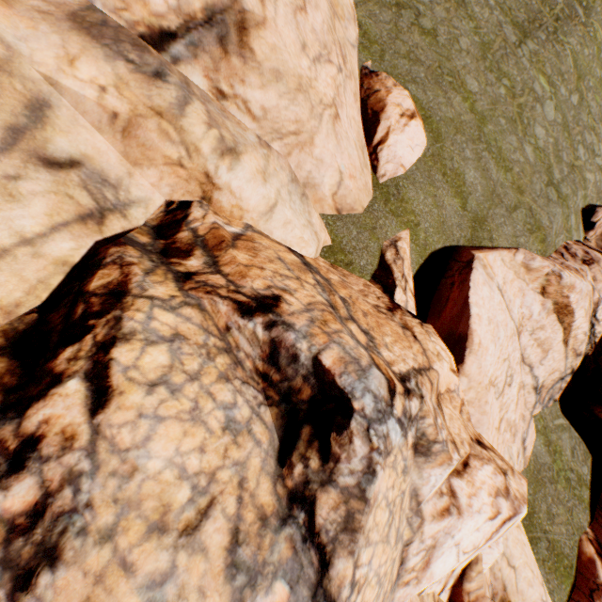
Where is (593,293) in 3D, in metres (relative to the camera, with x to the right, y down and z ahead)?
(11.29, -0.27, 11.63)

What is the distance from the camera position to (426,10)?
12.1m

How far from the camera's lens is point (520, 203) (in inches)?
462

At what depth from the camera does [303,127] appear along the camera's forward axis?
7.18 m

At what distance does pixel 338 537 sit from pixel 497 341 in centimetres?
788

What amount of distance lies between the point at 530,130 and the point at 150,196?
52.8ft

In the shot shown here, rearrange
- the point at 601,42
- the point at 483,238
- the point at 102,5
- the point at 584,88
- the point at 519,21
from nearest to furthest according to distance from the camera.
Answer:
the point at 102,5, the point at 483,238, the point at 519,21, the point at 584,88, the point at 601,42

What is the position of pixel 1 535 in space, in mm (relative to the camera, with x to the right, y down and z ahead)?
(-1924, 1507, 1933)

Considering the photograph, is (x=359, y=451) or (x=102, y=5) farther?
(x=102, y=5)

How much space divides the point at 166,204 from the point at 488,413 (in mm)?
9383

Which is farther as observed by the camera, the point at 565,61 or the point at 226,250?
the point at 565,61

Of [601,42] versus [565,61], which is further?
[601,42]

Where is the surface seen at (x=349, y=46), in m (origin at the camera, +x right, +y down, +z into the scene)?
(1.57, -8.23, 9.73)

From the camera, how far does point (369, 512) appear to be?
10.2 feet

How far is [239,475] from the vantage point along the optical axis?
2.80m

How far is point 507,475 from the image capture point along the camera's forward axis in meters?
5.45

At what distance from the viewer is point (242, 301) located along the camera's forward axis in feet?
11.9

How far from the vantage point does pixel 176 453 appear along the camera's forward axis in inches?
99.9

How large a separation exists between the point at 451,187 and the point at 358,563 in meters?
10.8

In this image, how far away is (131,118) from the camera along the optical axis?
13.9 feet

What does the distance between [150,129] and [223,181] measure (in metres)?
1.22

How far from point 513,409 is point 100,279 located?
12.3 meters

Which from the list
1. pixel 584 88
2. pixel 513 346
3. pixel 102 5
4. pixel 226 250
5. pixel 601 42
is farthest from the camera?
pixel 601 42
